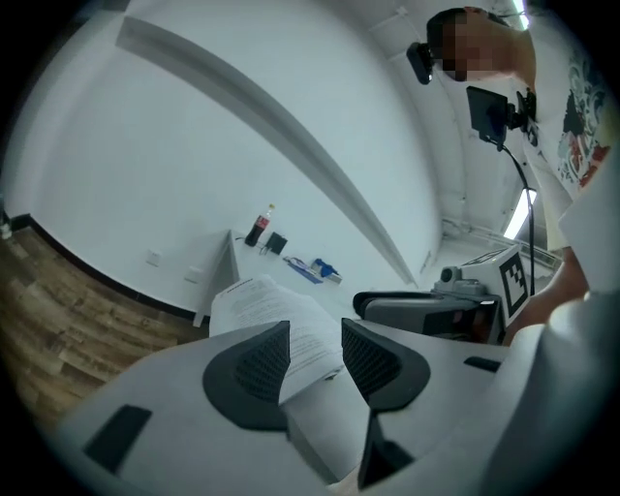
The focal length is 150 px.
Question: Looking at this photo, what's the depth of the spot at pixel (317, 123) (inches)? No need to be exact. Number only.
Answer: 29

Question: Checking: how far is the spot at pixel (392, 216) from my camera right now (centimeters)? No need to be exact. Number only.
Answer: 147

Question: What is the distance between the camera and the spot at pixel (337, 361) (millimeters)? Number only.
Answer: 168

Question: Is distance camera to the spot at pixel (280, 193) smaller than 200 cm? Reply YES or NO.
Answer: YES

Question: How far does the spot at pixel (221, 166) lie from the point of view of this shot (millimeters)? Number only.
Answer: 686

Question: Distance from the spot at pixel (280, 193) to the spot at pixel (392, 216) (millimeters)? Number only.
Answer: 1202

